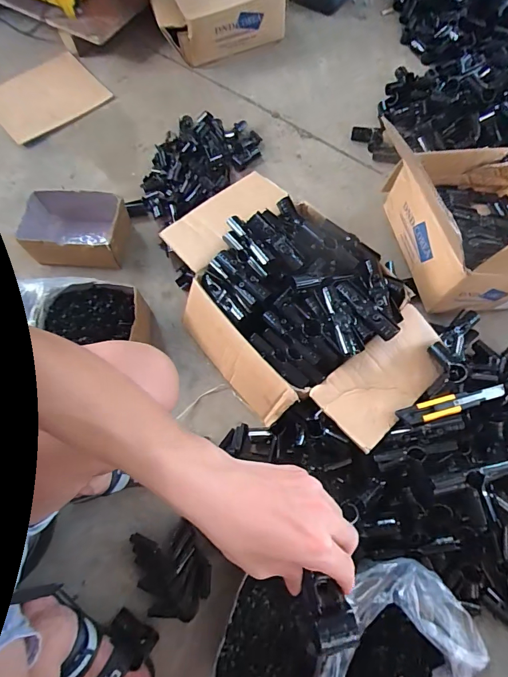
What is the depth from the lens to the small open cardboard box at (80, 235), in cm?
88.5
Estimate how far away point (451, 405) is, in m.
0.655
